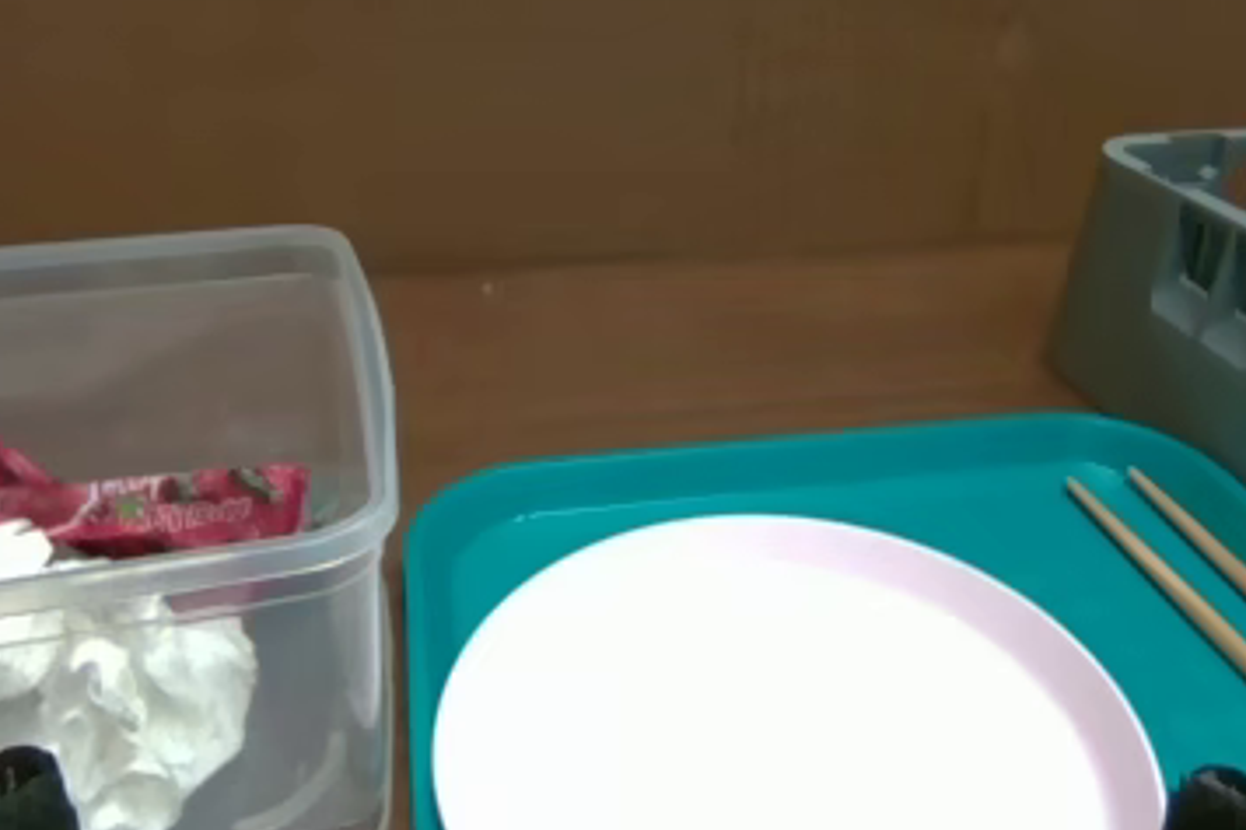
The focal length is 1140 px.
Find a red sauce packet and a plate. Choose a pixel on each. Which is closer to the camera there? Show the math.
Red sauce packet: pixel (117, 516), depth: about 34.3 cm
Plate: pixel (803, 786), depth: about 30.2 cm
Compare the depths: 30.2 < 34.3
Answer: plate
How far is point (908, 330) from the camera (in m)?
0.561
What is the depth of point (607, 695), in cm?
32.7
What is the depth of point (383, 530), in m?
0.236
